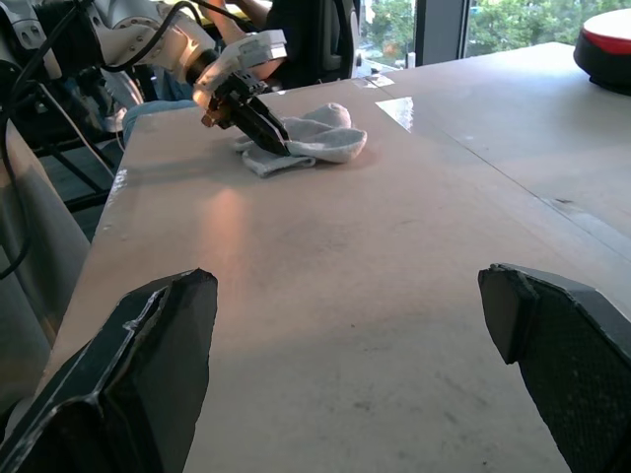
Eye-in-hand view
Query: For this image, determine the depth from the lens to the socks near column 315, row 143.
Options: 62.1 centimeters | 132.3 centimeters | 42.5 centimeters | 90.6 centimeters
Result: 42.5 centimeters
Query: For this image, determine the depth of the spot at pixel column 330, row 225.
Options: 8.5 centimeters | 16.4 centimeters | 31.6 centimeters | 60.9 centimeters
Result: 31.6 centimeters
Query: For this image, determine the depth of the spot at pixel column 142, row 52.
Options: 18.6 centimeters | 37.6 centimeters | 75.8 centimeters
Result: 37.6 centimeters
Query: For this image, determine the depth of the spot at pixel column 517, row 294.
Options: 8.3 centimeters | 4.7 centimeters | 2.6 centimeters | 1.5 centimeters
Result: 8.3 centimeters
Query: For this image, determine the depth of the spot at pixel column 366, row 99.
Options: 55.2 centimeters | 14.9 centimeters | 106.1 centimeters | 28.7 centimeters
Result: 55.2 centimeters
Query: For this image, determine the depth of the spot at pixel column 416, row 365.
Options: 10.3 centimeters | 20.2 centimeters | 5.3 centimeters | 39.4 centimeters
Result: 20.2 centimeters
